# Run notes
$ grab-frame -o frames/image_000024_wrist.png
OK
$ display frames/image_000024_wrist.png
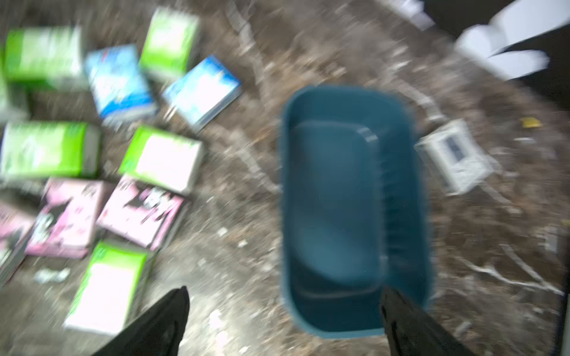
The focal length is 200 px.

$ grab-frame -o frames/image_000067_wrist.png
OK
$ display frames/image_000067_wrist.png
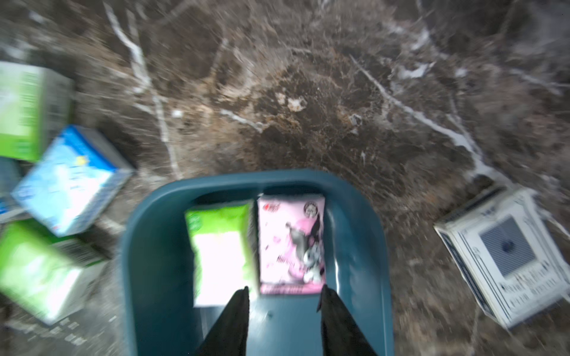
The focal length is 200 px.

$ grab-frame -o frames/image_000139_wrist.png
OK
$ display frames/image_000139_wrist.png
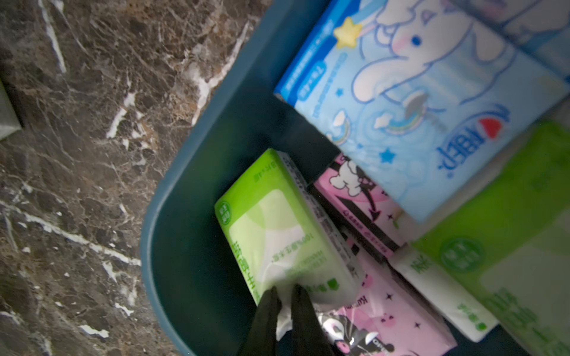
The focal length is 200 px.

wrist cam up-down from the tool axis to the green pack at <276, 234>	Up 1.0 in.
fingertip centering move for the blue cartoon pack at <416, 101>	Right 1.6 in; up 3.2 in.
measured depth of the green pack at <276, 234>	3.6 in.
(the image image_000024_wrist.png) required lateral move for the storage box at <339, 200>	Right.
